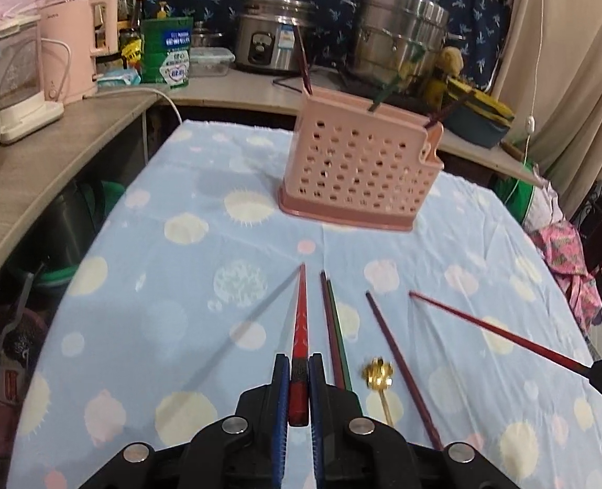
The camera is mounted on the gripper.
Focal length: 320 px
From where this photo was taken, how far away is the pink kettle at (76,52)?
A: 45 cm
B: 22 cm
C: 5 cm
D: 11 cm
A
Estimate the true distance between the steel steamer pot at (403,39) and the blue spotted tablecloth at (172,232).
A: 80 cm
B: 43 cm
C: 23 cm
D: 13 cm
A
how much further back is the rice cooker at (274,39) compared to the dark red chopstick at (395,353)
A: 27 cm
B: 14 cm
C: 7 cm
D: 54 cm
D
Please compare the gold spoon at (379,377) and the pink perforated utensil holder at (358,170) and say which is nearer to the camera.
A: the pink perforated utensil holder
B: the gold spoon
B
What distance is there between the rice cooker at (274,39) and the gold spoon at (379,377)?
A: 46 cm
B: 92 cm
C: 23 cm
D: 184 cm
B
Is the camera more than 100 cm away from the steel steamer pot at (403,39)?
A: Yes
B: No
B
